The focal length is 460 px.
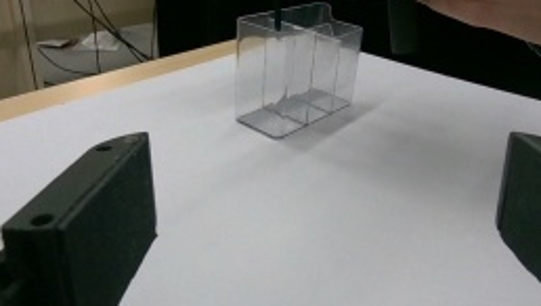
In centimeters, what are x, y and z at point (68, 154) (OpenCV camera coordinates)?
(-16.5, 0.0, 38.1)

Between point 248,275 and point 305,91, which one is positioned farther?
point 305,91

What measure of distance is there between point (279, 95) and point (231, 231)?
0.14 m

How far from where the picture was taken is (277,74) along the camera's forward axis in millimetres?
393

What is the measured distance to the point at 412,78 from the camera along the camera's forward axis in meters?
0.58

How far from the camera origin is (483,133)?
1.510 ft

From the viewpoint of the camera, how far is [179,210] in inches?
12.79

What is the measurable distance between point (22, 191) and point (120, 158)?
0.948 ft

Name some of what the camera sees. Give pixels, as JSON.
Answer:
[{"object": "clear plastic holder", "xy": [298, 68]}]

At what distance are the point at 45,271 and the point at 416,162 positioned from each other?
37.4 centimetres

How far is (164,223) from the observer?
0.31m

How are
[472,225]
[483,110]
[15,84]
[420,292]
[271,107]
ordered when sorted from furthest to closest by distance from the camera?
[15,84]
[483,110]
[271,107]
[472,225]
[420,292]

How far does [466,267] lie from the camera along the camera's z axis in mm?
292

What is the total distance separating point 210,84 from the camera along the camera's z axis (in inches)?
20.79

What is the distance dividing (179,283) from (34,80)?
1.56 m

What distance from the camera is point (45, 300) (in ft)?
0.23

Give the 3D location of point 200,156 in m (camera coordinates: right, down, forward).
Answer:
(-0.059, 0.002, 0.392)

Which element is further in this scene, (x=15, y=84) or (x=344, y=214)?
(x=15, y=84)
